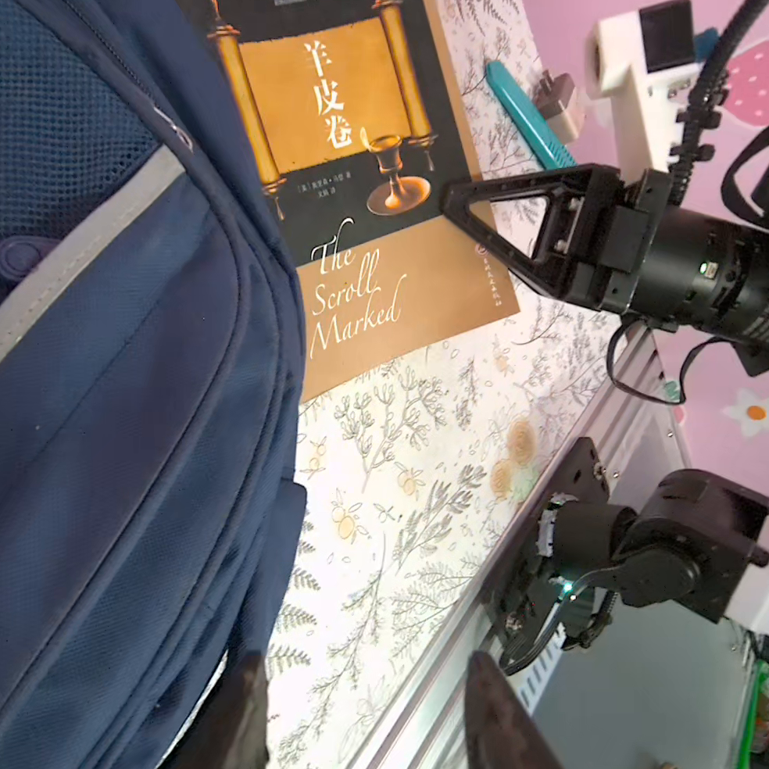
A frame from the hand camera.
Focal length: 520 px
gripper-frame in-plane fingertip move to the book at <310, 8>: left: 1 inch, up: 5 inches
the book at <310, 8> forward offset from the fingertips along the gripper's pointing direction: 10 inches
